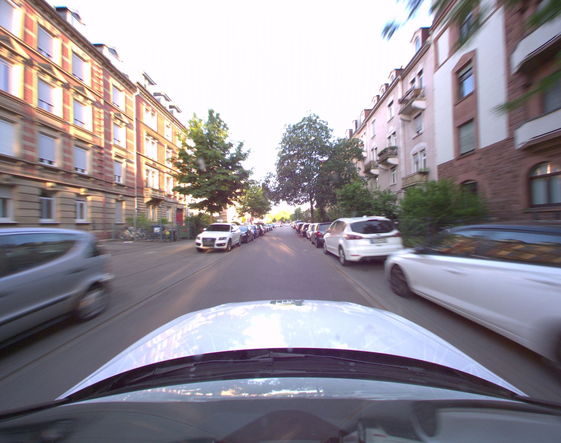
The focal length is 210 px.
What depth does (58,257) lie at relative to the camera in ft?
11.2

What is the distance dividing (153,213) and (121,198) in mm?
5333

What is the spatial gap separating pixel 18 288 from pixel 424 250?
571 cm

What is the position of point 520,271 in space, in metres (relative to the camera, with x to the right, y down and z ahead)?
(2.43, 0.52, 2.16)

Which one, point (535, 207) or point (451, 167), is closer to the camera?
point (535, 207)

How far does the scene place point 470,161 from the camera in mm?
13086

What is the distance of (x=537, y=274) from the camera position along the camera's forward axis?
202 cm

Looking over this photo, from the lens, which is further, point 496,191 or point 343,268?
point 496,191

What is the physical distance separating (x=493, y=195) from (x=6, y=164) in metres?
27.0

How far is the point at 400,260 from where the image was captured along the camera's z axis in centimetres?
412

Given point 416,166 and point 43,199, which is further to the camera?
point 416,166

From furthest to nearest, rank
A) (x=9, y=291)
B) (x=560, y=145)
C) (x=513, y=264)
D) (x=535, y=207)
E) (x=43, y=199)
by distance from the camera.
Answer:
(x=43, y=199), (x=535, y=207), (x=560, y=145), (x=9, y=291), (x=513, y=264)

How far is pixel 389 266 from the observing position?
15.0 feet

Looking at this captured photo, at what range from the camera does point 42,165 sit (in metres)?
13.0

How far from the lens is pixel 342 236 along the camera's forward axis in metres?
7.20

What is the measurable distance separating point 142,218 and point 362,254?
22.1 m

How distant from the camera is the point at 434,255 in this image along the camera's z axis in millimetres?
3319

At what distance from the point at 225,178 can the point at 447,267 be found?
1242 centimetres

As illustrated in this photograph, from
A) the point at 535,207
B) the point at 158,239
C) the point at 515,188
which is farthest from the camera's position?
the point at 158,239

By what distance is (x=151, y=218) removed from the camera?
24.0m

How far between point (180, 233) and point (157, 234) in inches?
99.3

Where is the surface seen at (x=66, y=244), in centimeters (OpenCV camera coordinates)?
(-357, 39, 344)

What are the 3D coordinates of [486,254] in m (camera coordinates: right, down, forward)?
(2.51, 0.43, 2.61)
